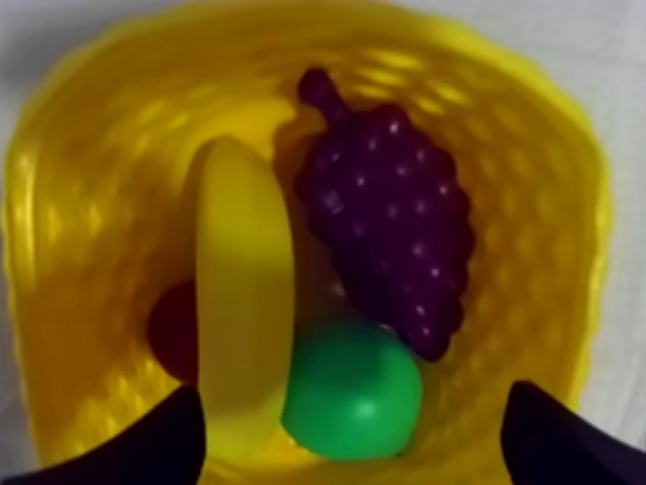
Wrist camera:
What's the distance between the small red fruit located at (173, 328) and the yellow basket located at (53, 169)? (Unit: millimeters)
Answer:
94 millimetres
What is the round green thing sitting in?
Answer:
a yellow basket
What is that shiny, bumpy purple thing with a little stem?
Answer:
a bunch of toy grapes
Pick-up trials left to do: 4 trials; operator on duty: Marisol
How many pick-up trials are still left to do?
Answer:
There are 4 trials left to do.
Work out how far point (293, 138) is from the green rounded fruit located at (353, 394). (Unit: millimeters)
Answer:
114 millimetres
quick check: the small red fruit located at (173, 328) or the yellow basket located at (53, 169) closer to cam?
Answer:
the yellow basket
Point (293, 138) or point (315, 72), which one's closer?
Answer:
point (315, 72)
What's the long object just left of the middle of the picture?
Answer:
a toy banana
